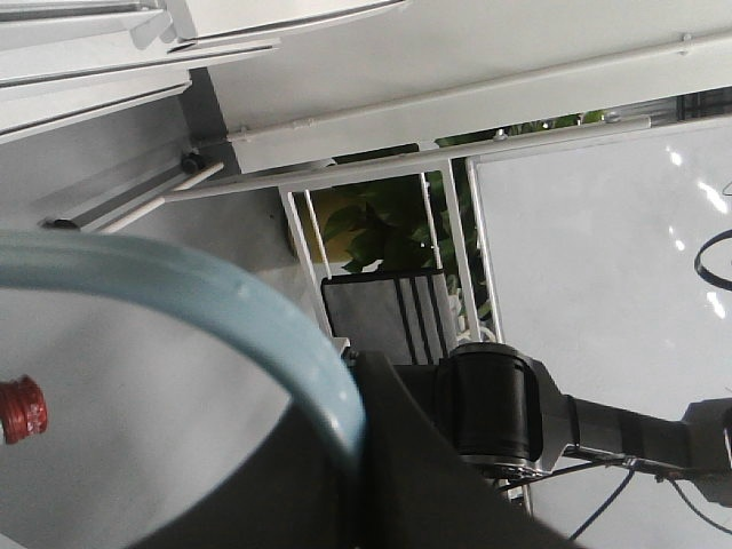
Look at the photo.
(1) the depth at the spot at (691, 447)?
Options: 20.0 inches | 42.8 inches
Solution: 20.0 inches
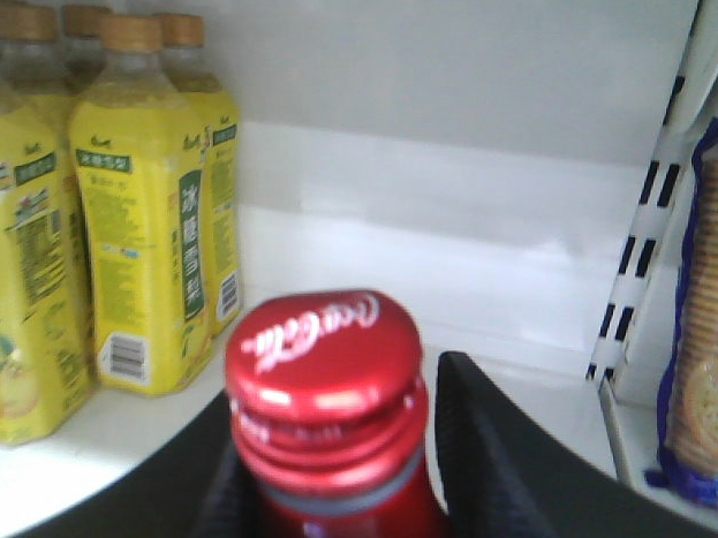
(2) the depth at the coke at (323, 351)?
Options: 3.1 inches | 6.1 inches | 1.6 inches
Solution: 3.1 inches
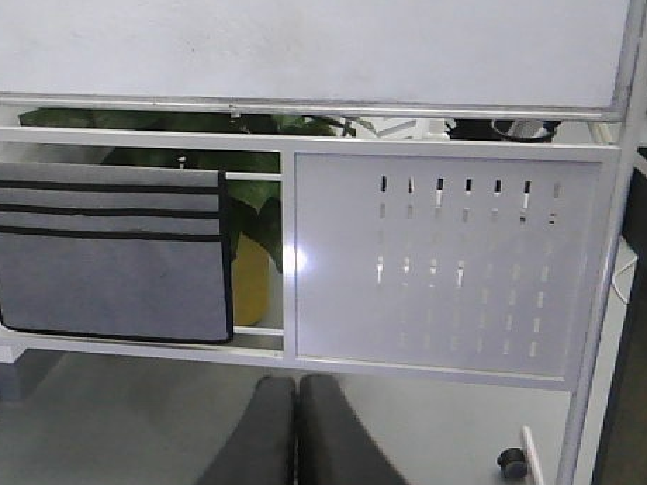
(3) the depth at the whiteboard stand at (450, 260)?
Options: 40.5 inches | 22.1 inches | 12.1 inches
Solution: 40.5 inches
